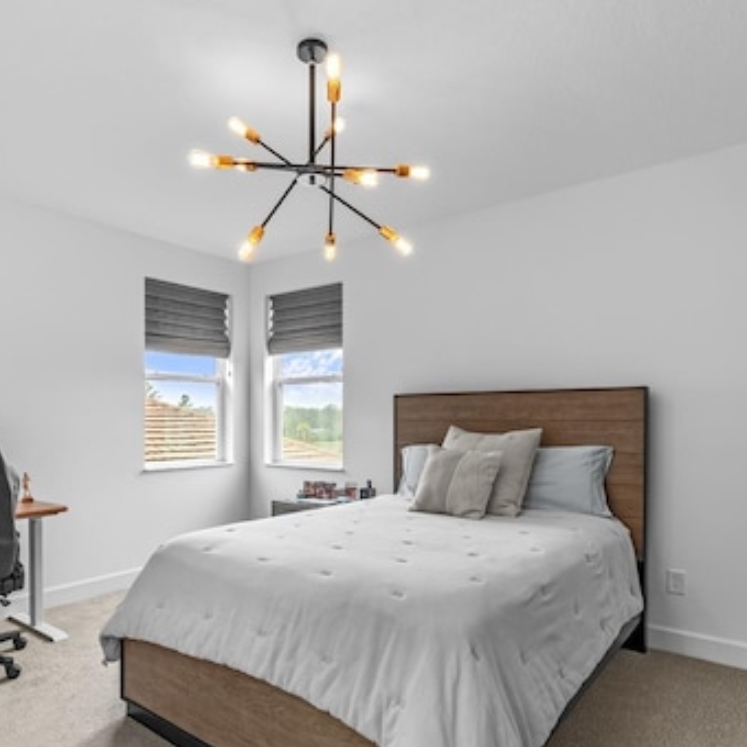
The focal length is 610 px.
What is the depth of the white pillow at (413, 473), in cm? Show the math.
Endpoints: (430, 444), (402, 497)
True size ≈ 37.8 cm
Apparent size = √((430 - 402)² + (497 - 444)²) = 60 px
Distance from the camera = focal length × true size / apparent size = 610 × 37.8 / 60 = 384.3 cm
